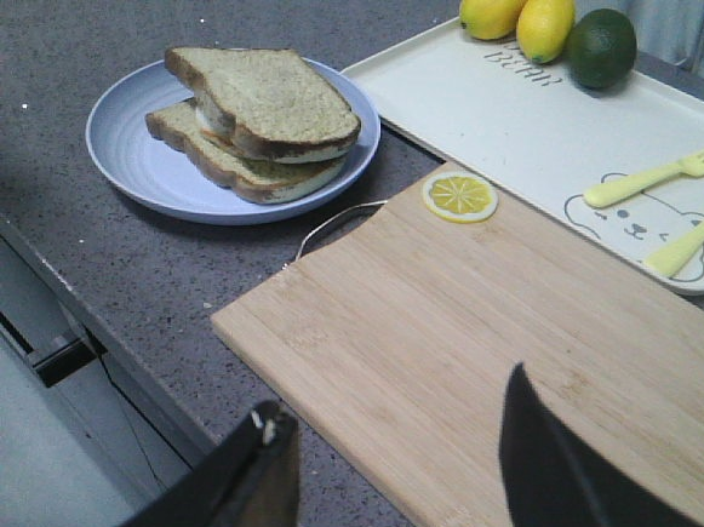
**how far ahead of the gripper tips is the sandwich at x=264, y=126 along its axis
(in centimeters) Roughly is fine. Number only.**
33

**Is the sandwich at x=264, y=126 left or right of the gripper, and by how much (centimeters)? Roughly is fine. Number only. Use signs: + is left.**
9

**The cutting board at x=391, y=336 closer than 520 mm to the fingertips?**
Yes

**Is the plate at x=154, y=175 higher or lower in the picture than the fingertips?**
Higher

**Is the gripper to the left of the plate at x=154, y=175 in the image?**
No

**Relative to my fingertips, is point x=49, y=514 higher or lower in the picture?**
Lower

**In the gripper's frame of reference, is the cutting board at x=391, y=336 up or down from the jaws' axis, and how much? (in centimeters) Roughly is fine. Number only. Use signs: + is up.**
-9

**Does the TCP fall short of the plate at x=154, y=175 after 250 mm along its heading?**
Yes

